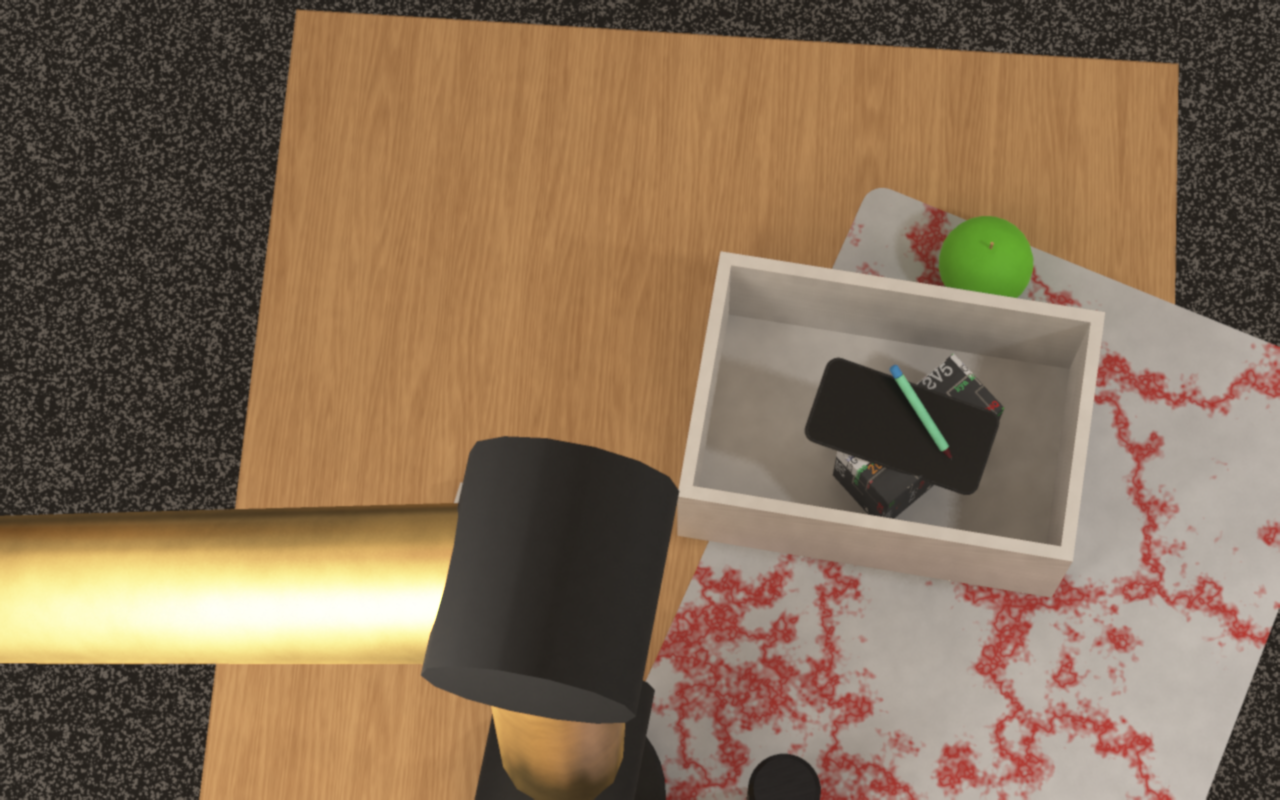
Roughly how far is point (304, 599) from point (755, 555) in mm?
795

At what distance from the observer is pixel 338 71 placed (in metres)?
2.253

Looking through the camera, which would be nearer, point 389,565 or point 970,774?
point 389,565

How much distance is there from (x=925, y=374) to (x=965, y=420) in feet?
0.357

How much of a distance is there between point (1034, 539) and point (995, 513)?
3.7 cm

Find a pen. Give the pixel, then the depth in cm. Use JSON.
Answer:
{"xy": [920, 410], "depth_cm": 204.2}

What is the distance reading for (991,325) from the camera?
209.5 cm

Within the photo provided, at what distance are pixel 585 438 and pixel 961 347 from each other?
1.027 feet

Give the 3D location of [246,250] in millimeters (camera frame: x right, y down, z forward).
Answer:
(-438, -166, 2964)

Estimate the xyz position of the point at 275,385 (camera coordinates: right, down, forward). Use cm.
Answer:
(-29.7, -1.2, 217.1)

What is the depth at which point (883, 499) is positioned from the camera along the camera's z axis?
205.3 centimetres

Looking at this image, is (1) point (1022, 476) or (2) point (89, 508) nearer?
(1) point (1022, 476)

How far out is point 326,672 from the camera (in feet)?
6.889

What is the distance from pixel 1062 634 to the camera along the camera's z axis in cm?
210.0

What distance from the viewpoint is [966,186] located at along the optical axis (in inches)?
87.15

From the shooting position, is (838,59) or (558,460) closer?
(558,460)

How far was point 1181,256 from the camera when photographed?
9.664ft

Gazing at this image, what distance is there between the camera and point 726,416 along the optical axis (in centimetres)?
215.4
